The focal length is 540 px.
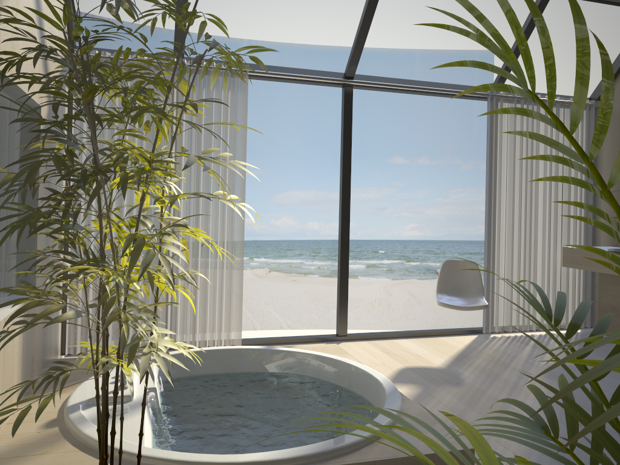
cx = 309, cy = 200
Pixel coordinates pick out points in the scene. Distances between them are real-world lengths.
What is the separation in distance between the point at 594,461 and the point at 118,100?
11.9 ft

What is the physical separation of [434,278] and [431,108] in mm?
4739

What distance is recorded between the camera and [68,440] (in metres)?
2.12

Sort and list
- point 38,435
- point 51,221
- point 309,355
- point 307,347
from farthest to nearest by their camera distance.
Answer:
point 307,347
point 309,355
point 38,435
point 51,221

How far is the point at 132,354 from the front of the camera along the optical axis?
4.12 ft

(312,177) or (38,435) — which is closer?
(38,435)

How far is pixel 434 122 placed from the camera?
588 inches

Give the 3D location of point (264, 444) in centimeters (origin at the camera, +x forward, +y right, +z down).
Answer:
(236, -20, 108)

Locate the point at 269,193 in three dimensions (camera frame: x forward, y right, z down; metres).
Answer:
(14.57, -1.09, -0.19)

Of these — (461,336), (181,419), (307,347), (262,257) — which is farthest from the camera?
(262,257)

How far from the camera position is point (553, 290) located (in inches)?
187

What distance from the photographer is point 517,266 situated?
4.64 meters

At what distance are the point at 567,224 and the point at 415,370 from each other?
223 centimetres

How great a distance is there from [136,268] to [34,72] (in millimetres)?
1781

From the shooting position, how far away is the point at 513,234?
4612 millimetres

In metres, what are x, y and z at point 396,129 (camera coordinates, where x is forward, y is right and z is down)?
(14.95, 2.41, -1.98)

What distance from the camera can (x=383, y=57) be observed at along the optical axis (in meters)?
15.0

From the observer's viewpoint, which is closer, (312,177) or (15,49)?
(15,49)

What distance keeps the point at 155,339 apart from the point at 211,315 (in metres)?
2.70

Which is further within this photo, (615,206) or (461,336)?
(461,336)

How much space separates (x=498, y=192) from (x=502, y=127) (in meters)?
0.56

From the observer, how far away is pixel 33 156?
41.2 inches

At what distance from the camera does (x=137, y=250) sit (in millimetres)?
1186
